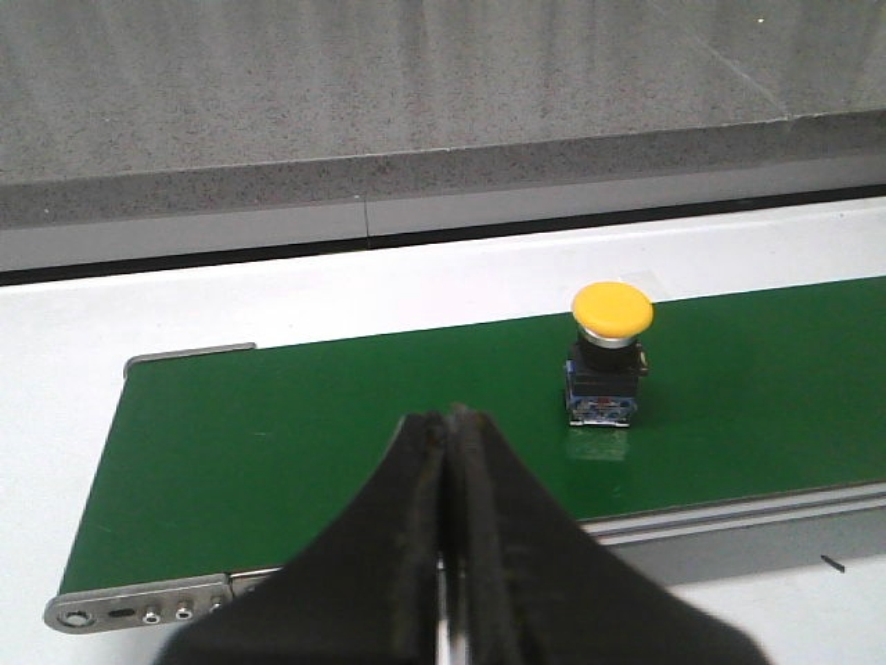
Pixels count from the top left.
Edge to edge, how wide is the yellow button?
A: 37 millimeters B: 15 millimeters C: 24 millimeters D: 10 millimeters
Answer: A: 37 millimeters
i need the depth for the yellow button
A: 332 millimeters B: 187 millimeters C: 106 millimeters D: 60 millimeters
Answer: A: 332 millimeters
